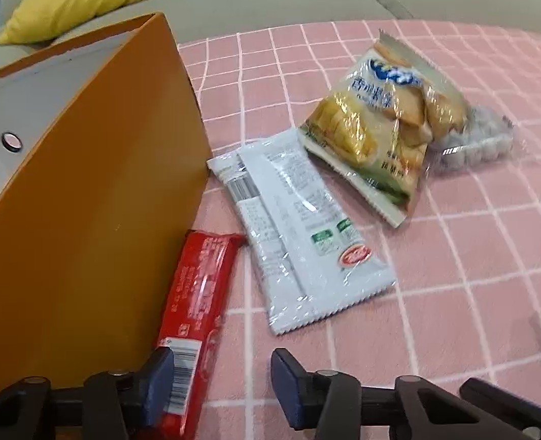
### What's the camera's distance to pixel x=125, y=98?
152 millimetres

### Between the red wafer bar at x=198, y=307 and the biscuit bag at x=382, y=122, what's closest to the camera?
the red wafer bar

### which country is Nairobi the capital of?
Kenya

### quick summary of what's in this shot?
A wrist or gripper camera view of several wrapped packets lying next to an orange-brown box, with dark gripper fingers at the bottom edge.

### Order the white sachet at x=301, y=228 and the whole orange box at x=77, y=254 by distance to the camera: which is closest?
the whole orange box

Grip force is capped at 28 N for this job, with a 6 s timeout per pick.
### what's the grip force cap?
28 N

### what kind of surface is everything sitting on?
It's a pale pink surface with a tile pattern and light lines.

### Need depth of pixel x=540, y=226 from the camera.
188 millimetres

